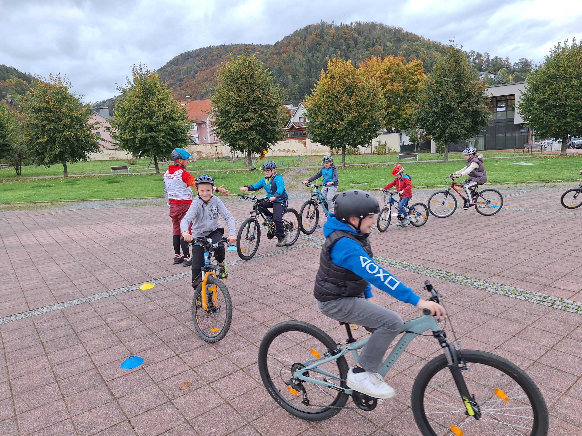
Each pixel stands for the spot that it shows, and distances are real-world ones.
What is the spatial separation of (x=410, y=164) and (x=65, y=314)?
93.0ft

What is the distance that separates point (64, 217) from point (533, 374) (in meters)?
14.6

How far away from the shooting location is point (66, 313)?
16.8 ft

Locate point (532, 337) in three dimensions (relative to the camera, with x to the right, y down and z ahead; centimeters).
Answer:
(251, 124, 389)

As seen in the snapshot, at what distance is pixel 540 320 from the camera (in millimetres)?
4227

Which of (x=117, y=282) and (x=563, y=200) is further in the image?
(x=563, y=200)

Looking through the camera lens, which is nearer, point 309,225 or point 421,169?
point 309,225

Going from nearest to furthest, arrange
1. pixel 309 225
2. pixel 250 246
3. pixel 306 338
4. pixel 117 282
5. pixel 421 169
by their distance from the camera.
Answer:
pixel 306 338, pixel 117 282, pixel 250 246, pixel 309 225, pixel 421 169

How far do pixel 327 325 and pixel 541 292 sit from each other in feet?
9.88

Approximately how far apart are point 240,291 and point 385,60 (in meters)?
60.7

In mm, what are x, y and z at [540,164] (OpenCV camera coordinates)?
(15820, -3392, 23766)

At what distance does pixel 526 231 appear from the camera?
26.9ft

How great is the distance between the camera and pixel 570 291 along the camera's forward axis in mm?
4992

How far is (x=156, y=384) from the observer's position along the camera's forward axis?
3.42 metres

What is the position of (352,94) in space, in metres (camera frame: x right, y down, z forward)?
(4.86, -9.75, 29.67)

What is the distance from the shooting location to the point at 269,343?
2910 millimetres

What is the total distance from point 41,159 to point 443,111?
107ft

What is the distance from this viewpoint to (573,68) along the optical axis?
28.0m

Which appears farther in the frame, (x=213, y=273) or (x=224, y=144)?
(x=224, y=144)

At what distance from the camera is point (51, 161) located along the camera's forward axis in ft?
100

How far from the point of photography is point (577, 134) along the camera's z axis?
30047 mm

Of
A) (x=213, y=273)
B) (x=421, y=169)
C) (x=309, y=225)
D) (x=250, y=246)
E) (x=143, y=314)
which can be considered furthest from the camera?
(x=421, y=169)

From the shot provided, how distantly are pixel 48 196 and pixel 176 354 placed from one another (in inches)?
778
